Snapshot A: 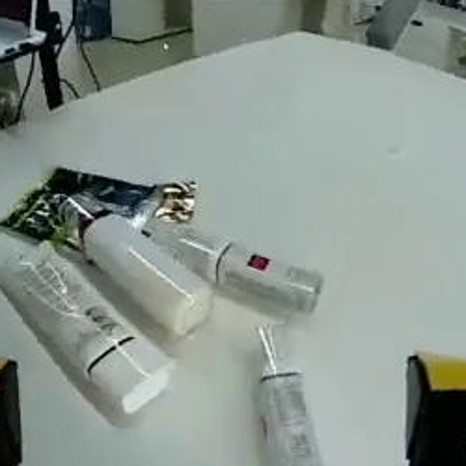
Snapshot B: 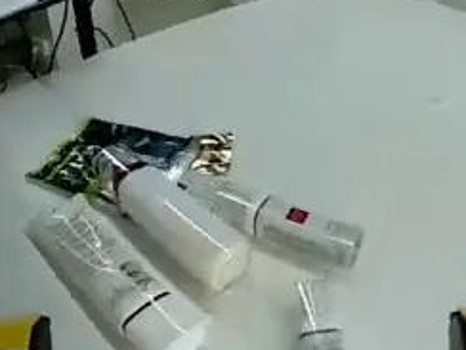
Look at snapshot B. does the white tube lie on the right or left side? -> left
